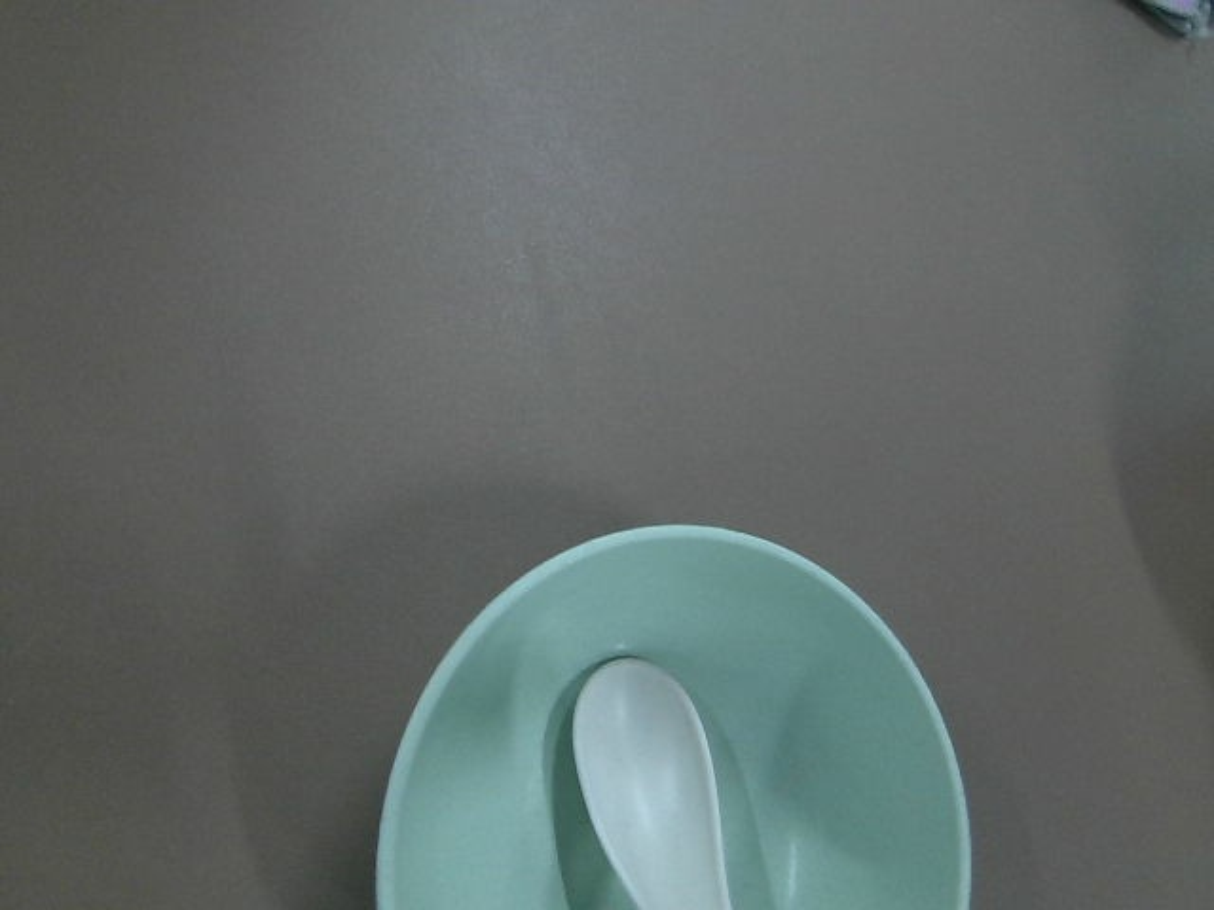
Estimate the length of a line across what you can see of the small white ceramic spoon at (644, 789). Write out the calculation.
True size: about 3.4 cm
Endpoints: (587, 801), (713, 776)
Size in the image = sqrt((713 - 587)^2 + (801 - 776)^2) = 128 px
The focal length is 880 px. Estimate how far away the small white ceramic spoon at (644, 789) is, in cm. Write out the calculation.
Distance = focal length * true size / size in the image = 880 * 3.4 / 128 = 23.4 cm
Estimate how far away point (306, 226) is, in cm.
25.4
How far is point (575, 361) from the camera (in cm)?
27.0
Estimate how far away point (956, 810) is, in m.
0.206
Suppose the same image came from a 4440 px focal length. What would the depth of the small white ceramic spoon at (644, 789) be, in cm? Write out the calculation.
Distance = focal length * true size / size in the image = 4440 * 3.4 / 128 = 117.9 cm
